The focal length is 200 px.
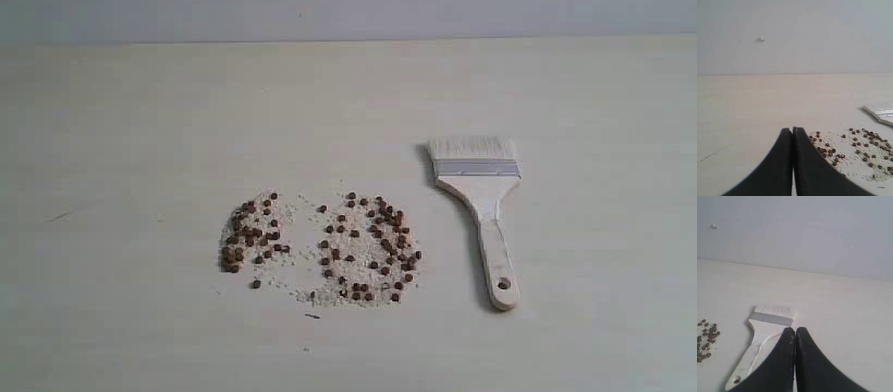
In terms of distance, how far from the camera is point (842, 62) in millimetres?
822

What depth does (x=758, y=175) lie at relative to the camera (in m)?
0.07

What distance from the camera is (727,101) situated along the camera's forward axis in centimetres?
54.0

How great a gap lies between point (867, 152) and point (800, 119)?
168 millimetres

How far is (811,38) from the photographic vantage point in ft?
2.37

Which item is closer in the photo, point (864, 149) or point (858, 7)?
point (864, 149)

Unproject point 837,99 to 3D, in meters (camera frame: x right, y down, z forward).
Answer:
(0.132, 0.003, 0.635)

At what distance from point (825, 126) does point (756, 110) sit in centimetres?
18.1

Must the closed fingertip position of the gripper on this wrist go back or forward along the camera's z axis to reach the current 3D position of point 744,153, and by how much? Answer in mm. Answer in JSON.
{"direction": "forward", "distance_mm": 268}

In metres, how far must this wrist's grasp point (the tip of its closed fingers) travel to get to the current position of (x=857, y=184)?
0.29

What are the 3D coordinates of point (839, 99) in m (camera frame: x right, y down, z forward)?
(0.140, 0.004, 0.634)

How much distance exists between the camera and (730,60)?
667 mm

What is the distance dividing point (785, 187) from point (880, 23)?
85.6cm

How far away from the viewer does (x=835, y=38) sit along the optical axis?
75.4 cm

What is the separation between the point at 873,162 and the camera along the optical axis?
1.350 ft

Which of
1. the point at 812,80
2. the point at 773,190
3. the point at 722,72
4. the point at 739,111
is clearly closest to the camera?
the point at 773,190

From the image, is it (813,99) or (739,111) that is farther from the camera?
(813,99)

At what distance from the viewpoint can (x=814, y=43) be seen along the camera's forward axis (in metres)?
0.74

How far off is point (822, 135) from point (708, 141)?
9.52 inches

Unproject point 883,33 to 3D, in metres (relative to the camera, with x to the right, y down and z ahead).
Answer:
(0.357, -0.260, 0.815)

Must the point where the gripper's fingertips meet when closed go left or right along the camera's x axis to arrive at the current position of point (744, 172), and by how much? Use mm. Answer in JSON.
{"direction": "left", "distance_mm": 86}

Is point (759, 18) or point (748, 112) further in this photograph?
point (759, 18)

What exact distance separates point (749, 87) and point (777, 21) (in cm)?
23.7

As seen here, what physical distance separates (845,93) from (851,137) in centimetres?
23.7

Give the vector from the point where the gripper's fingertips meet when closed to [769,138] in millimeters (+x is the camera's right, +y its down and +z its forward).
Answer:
(-54, 60, 312)

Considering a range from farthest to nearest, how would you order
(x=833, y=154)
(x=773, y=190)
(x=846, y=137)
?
(x=846, y=137) > (x=833, y=154) > (x=773, y=190)

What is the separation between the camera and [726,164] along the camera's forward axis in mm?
362
